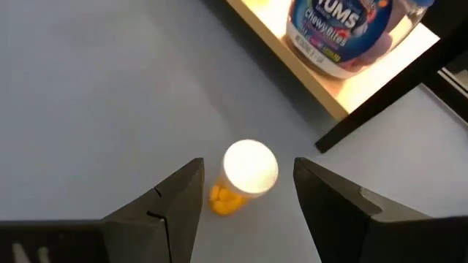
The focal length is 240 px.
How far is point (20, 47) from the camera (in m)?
0.180
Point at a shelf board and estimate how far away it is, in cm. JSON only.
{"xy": [340, 94], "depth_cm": 16.8}
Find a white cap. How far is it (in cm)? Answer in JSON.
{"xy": [249, 161], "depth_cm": 10.8}
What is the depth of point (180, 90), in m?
0.195
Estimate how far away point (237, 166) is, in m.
0.106
